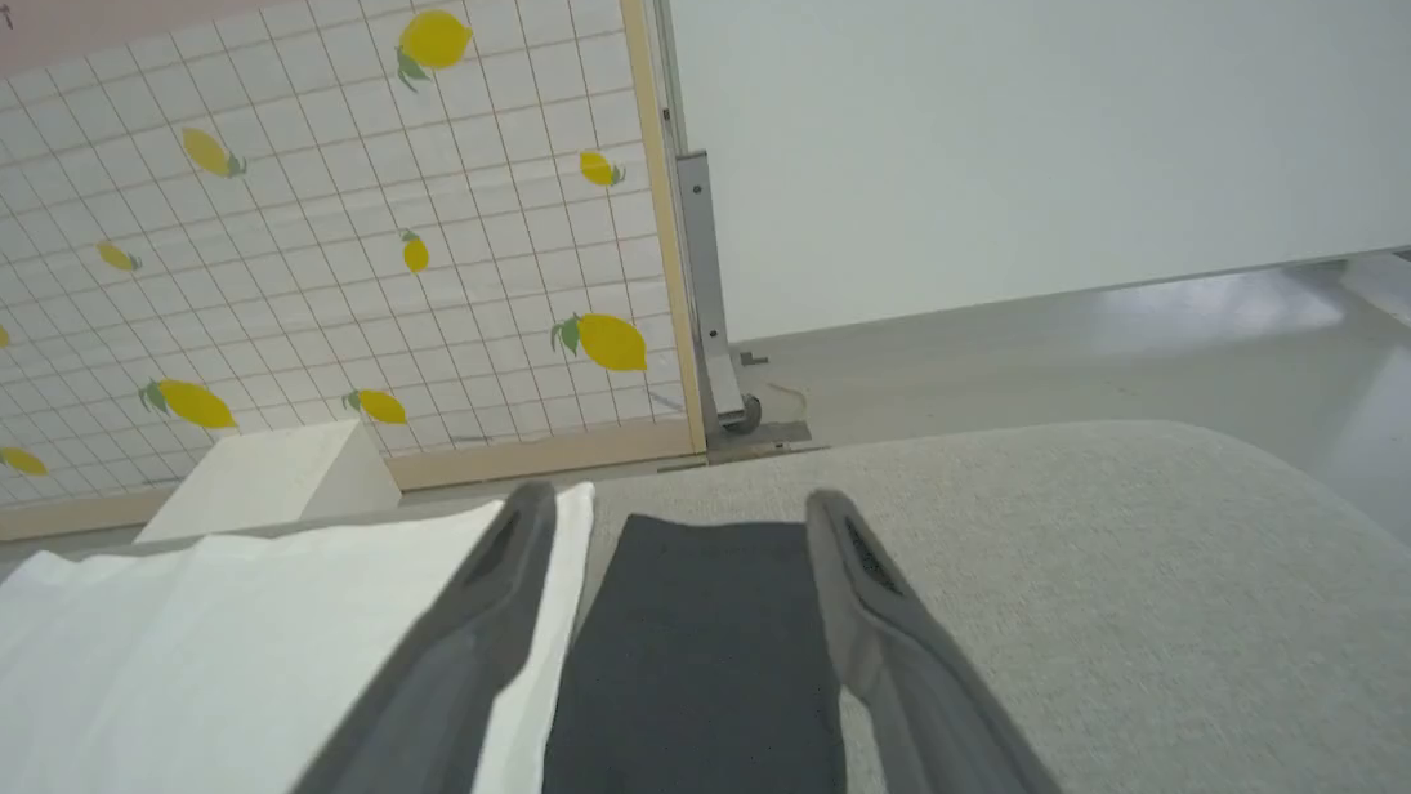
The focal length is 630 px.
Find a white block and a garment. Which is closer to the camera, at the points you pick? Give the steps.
White block: at (299, 474), depth ≈ 80.7 cm
Garment: at (693, 767), depth ≈ 20.8 cm
Compare the depths: 20.8 < 80.7
Closer to the camera: garment
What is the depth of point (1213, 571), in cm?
25.1
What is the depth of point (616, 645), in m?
0.249
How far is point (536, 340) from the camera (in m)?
0.817
